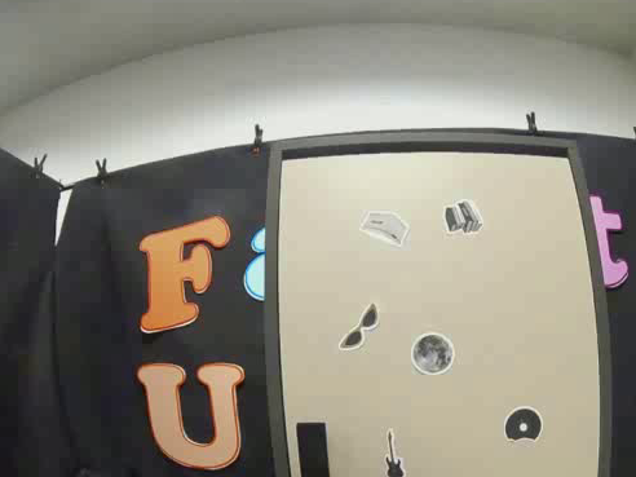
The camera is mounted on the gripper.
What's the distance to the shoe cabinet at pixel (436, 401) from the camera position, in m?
The shoe cabinet at pixel (436, 401) sits about 0.39 m away.
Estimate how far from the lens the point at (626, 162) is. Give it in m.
1.00 m, roughly.
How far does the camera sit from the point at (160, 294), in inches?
About 40 in.
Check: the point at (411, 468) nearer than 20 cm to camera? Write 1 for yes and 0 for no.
0
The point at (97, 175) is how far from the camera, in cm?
125 cm or so.
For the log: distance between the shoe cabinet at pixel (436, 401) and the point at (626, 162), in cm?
It comes to 110 cm.
